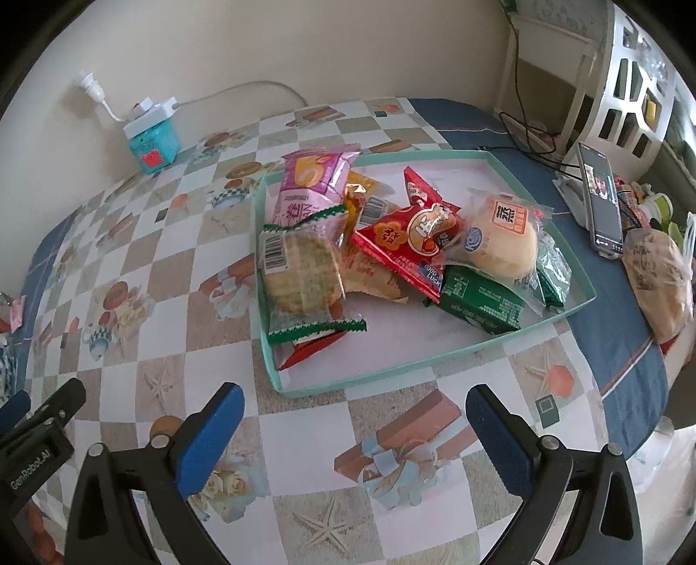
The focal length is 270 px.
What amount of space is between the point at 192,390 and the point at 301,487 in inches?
4.61

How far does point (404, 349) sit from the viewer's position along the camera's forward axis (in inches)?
7.68

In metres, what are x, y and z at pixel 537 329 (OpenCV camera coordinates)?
(0.166, 0.020, 0.198)

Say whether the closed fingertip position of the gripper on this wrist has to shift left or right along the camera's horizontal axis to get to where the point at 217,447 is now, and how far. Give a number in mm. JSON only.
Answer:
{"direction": "left", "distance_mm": 49}

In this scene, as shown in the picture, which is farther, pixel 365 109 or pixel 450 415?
pixel 365 109

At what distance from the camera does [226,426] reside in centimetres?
8.6

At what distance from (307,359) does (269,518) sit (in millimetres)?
126

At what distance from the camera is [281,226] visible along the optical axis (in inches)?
6.26

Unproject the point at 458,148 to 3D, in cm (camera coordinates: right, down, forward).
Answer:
(15.9, -23.6, 32.7)

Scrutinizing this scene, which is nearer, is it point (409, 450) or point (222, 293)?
point (409, 450)

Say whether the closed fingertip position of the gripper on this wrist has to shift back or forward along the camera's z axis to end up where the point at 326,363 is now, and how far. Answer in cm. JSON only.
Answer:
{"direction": "forward", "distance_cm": 6.4}

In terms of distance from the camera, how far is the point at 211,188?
1.004 ft

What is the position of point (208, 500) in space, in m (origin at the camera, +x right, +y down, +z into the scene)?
(-0.110, 0.148, 0.141)

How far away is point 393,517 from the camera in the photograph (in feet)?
0.444

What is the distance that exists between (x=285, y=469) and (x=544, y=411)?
20.3cm

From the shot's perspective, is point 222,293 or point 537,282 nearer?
point 537,282

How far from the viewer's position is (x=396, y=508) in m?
0.138

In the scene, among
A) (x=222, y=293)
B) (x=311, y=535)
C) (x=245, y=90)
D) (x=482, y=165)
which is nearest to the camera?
(x=311, y=535)

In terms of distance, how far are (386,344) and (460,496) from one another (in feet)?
0.418

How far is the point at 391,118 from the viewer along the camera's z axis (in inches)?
14.77

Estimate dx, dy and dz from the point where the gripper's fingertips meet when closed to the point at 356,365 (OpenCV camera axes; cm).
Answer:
(0.2, 0.6, 6.2)

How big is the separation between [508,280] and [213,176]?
389 millimetres

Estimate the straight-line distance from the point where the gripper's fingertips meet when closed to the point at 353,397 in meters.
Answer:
0.059

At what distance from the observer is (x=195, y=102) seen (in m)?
0.333

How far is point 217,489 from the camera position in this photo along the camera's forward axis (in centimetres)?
14.7

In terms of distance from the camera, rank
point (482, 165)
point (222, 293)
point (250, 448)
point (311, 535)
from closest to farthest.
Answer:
point (311, 535), point (250, 448), point (222, 293), point (482, 165)

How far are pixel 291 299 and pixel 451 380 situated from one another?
0.127 meters
